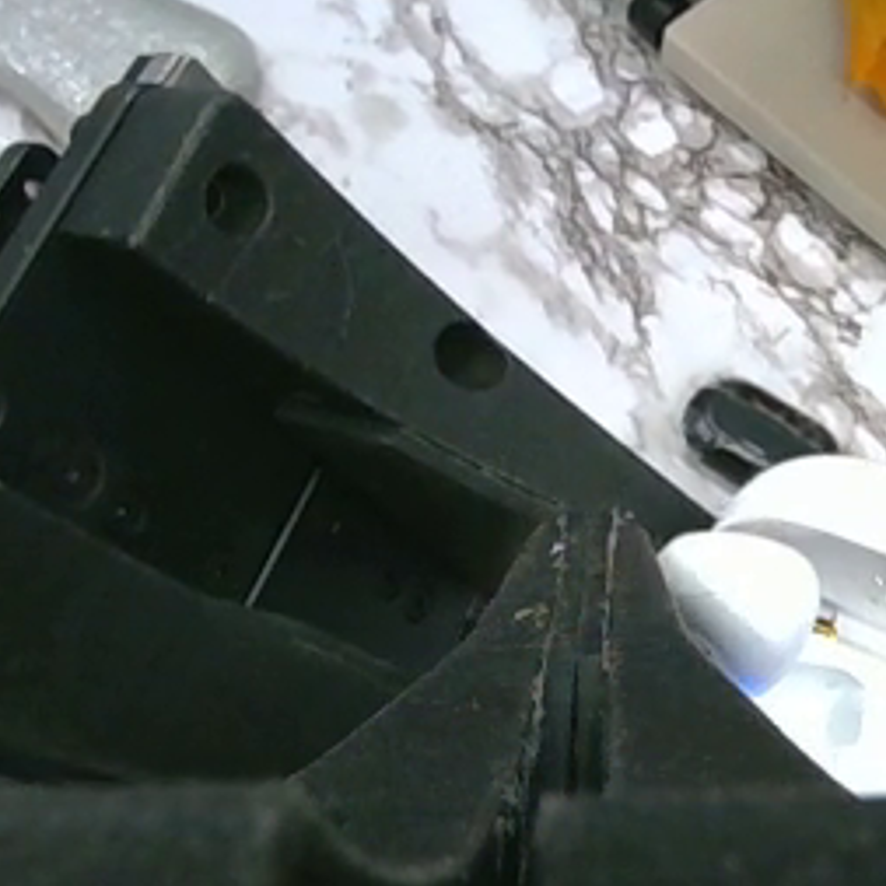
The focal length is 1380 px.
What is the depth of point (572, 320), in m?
0.594
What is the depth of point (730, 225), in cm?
61.5
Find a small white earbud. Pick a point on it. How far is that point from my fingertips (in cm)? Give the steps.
Where the fingertips would meet: at (593, 550), depth: about 14.9 cm
Small white earbud: at (747, 590), depth: about 14.5 cm
Ahead = object depth - fingertip depth = 14.5 - 14.9 = -0.4 cm
Right of the fingertips: about 1.6 cm
Down from the fingertips: about 0.4 cm
Straight-line distance = sqrt(ahead^2 + right^2 + down^2) = sqrt((-0.4)^2 + 1.6^2 + 0.4^2) = 1.7 cm
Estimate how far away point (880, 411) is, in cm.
57.9
